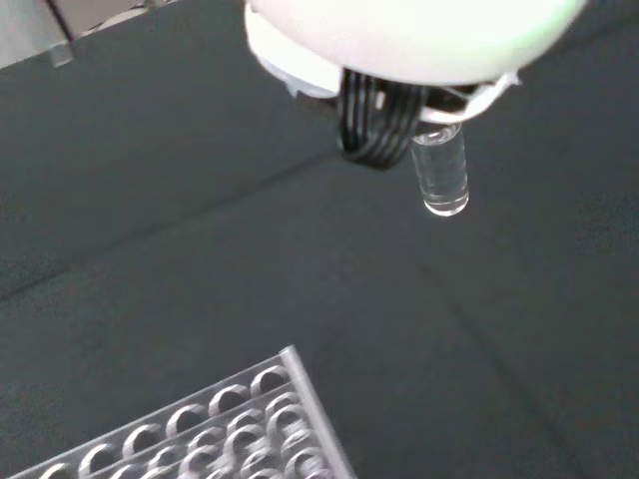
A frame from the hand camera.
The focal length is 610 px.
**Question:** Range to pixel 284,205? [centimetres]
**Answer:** 49.1 cm

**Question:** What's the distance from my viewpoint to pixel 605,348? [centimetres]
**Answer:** 37.8 cm

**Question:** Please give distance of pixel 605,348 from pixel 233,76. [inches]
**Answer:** 16.3 in

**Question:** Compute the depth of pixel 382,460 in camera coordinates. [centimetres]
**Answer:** 35.6 cm

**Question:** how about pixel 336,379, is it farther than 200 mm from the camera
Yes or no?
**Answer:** yes

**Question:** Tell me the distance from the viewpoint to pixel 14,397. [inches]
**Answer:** 16.5 in

